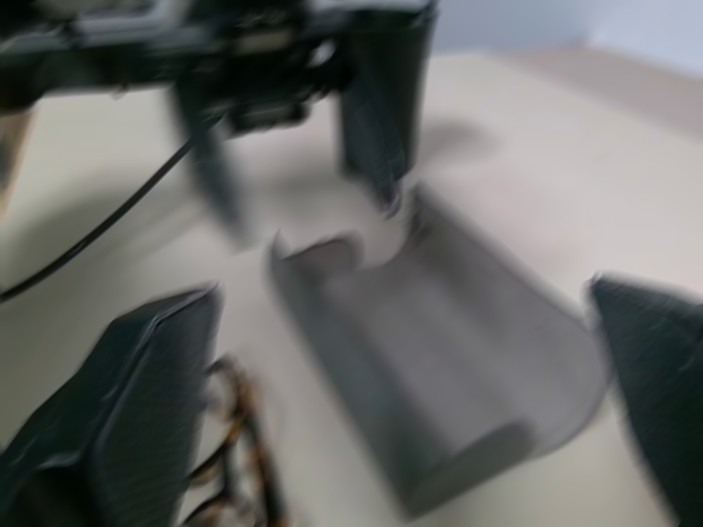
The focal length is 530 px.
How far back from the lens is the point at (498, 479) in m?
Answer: 0.206 m
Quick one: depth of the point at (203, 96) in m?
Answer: 0.205 m
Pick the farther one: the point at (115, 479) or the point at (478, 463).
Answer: the point at (478, 463)
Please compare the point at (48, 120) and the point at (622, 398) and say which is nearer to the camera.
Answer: the point at (622, 398)
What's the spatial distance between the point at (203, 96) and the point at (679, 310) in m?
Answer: 0.181 m
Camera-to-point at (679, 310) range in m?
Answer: 0.076 m
